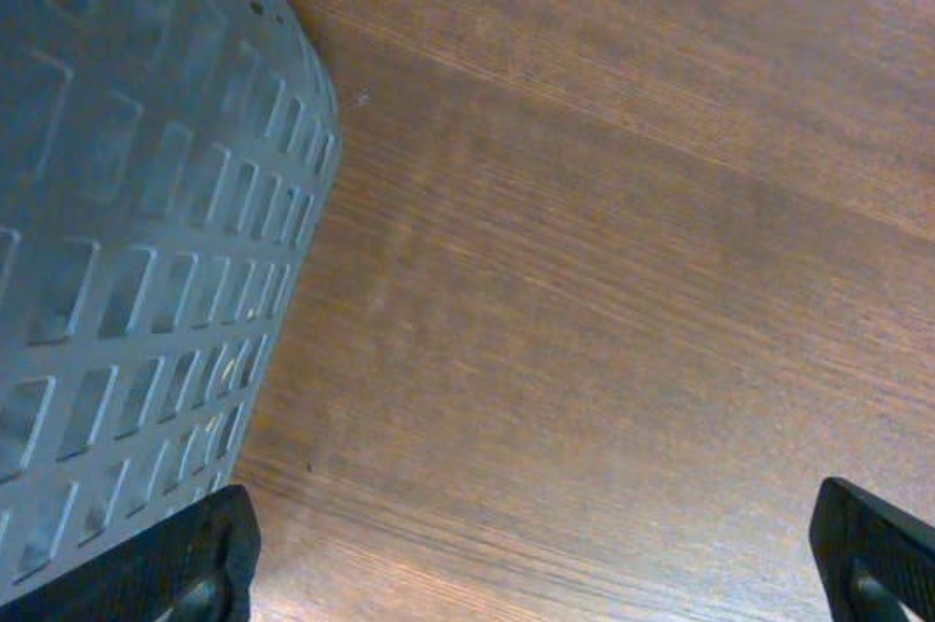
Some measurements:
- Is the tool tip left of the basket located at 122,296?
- No
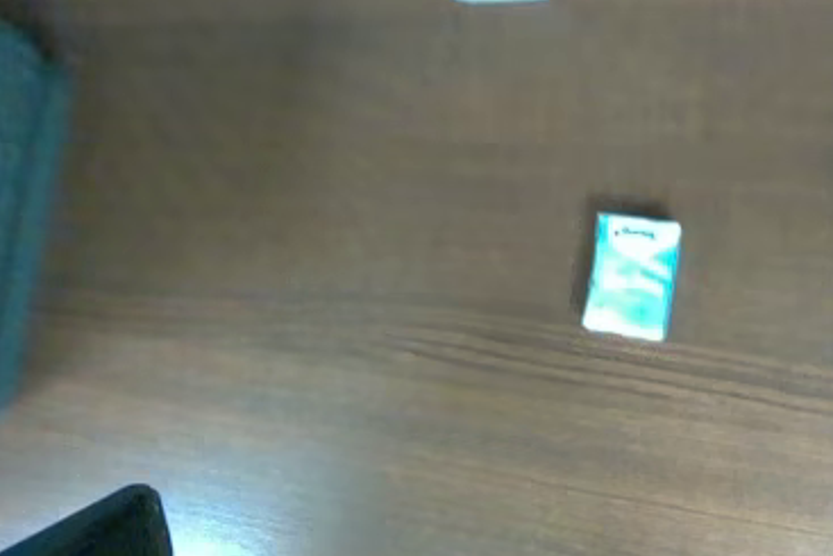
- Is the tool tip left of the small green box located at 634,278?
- Yes
